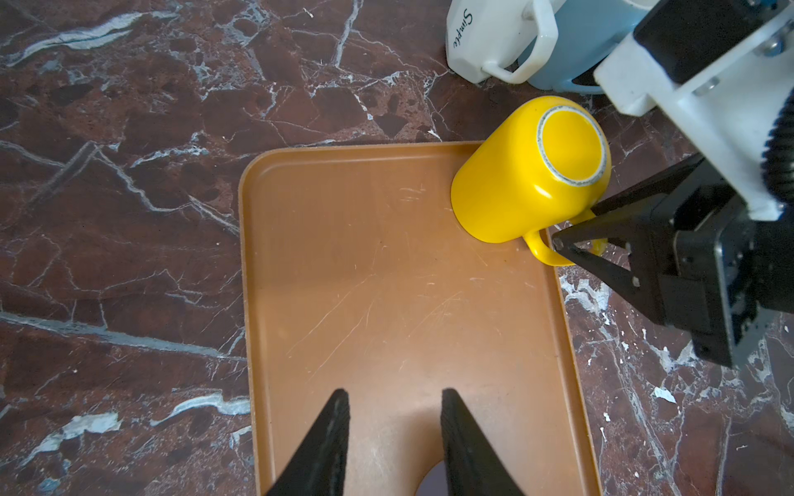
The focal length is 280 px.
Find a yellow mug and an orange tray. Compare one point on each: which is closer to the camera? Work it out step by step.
Yellow mug: at (533, 180), depth ≈ 17.3 cm
Orange tray: at (390, 308), depth ≈ 23.6 cm
Comparison: 17.3 < 23.6
Closer: yellow mug
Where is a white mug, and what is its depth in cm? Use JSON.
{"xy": [492, 28], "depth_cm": 22.2}
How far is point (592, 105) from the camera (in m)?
0.322
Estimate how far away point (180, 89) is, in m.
0.233
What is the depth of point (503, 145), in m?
0.186
